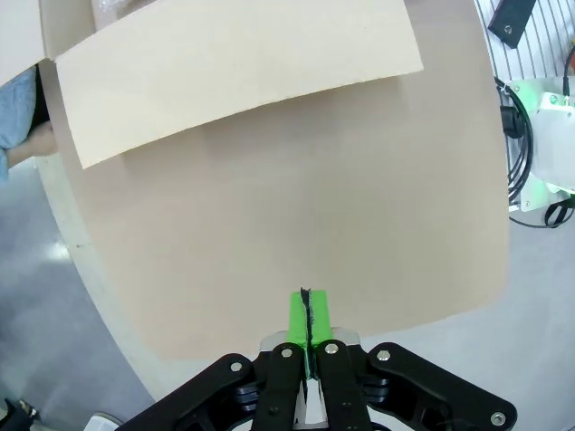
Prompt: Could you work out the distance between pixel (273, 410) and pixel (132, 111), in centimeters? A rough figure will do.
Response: 27

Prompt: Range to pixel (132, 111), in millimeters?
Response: 265

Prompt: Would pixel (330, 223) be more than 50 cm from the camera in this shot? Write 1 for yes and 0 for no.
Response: 0

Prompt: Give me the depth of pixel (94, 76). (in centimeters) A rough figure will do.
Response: 26

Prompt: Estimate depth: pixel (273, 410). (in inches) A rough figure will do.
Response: 3

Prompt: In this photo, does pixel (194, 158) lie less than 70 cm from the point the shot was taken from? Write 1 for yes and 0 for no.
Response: 1

